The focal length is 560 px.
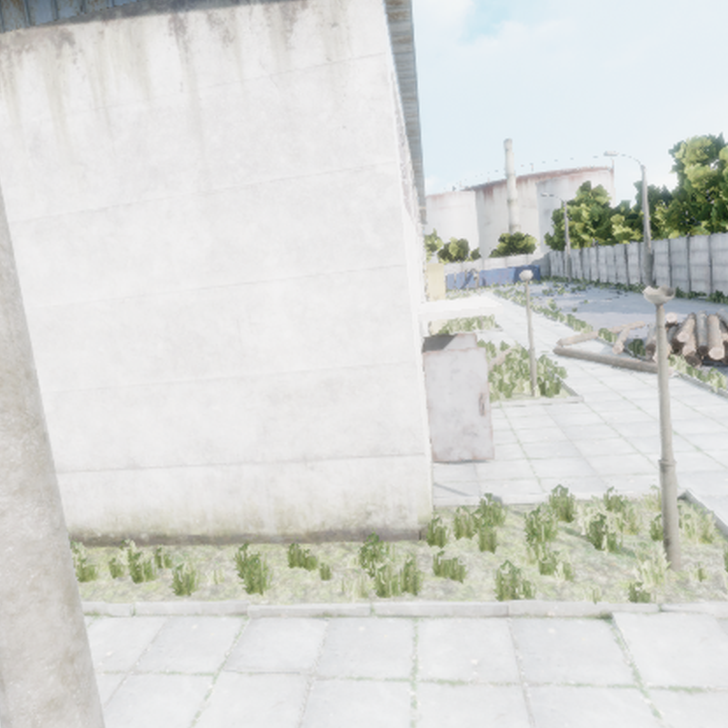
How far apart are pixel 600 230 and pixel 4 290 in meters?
66.7

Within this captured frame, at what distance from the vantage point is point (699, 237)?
119 ft

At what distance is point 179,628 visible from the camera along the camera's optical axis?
663cm

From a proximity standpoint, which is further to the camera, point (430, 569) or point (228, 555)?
point (228, 555)

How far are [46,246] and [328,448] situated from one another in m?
5.28

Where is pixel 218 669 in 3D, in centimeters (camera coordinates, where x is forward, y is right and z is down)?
(589, -154, 318)

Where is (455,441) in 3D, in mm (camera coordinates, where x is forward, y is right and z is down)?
(11085, 1716, 1470)

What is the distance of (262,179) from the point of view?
7640 millimetres

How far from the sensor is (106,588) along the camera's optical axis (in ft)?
25.2

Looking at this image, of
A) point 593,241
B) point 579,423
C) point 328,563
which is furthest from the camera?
point 593,241

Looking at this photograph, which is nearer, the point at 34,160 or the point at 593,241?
the point at 34,160

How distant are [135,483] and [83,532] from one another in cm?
134

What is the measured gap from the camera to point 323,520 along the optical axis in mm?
8413

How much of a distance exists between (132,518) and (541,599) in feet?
19.9

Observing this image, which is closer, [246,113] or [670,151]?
[246,113]

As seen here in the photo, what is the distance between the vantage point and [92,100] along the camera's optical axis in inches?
303

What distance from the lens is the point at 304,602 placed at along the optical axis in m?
6.98

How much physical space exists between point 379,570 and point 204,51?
7.20m

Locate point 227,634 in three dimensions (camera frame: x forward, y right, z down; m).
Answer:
(6.47, -1.59, 3.09)

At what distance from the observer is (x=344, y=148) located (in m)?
7.45

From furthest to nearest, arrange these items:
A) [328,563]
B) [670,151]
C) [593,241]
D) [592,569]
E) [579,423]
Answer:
1. [593,241]
2. [670,151]
3. [579,423]
4. [328,563]
5. [592,569]

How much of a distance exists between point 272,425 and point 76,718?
5511 mm

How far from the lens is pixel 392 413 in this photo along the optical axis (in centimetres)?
801
